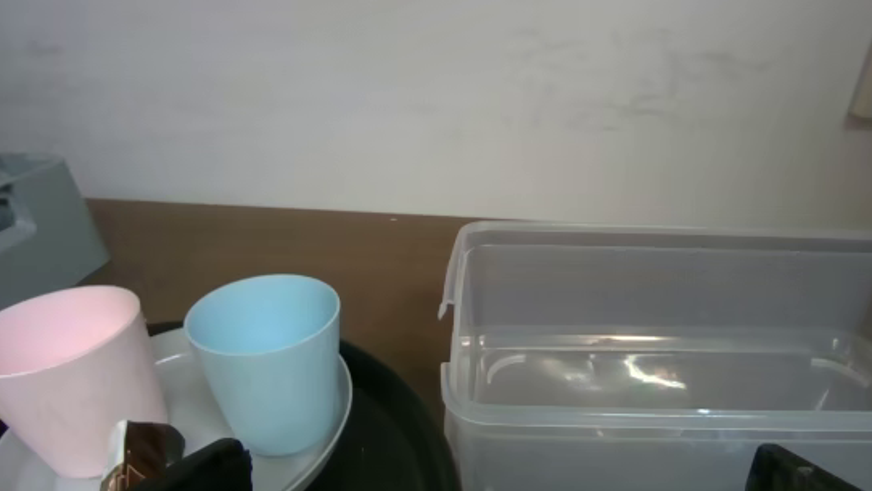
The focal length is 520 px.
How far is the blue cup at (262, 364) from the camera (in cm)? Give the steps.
True size ≈ 9.9 cm
Endpoints: (262, 276), (262, 454)
Size in the image = 454 - 276 = 178 px
Distance from the camera = focal length * true size / size in the image = 520 * 9.9 / 178 = 28.9 cm
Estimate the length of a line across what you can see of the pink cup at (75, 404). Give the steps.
True size ≈ 9.9 cm
Endpoints: (48, 295), (93, 475)
Size in the image = sqrt((93 - 48)^2 + (475 - 295)^2) = 186 px
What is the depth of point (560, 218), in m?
0.622
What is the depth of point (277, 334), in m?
0.305
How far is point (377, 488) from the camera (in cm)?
28.5
